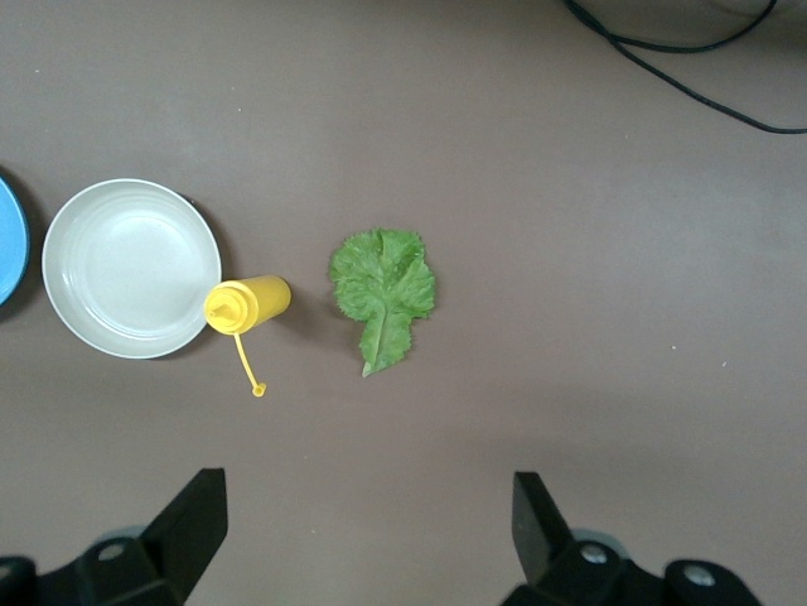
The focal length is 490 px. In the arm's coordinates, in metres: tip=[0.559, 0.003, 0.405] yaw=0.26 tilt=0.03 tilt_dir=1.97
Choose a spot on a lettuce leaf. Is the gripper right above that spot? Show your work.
Lettuce leaf: at (382, 278)
Going straight down, the gripper lands at: (395, 327)
Gap right in the image ~ -0.013 m
Gap up in the image ~ 0.056 m
Image right, in the arm's axes = (cos(yaw), sin(yaw)) = (cos(0.26), sin(0.26)) = (0.966, 0.257)
Image up, in the arm's axes = (-sin(yaw), cos(yaw)) = (-0.257, 0.966)
Move = gap right * image right + gap up * image up = -0.013 * (0.966, 0.257) + 0.056 * (-0.257, 0.966) = (-0.027, 0.051) m
New position = tip + move = (0.559, 0.003) + (-0.027, 0.051) = (0.532, 0.054) m
Distance to move = sqrt((-0.027)**2 + 0.051**2) = 0.058 m
Lined up (within 0.02 m)? 0.058 >= 0.02, so no
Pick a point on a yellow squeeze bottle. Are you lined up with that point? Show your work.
Yellow squeeze bottle: at (236, 303)
Going straight down, the gripper lands at: (395, 327)
Gap right in the image ~ -0.133 m
Gap up in the image ~ 0.042 m
Image right, in the arm's axes = (cos(yaw), sin(yaw)) = (cos(0.26), sin(0.26)) = (0.966, 0.257)
Image up, in the arm's axes = (-sin(yaw), cos(yaw)) = (-0.257, 0.966)
Move = gap right * image right + gap up * image up = -0.133 * (0.966, 0.257) + 0.042 * (-0.257, 0.966) = (-0.139, 0.006) m
New position = tip + move = (0.559, 0.003) + (-0.139, 0.006) = (0.420, 0.009) m
Distance to move = sqrt((-0.139)**2 + 0.006**2) = 0.139 m
Lined up (within 0.02 m)? 0.139 >= 0.02, so no
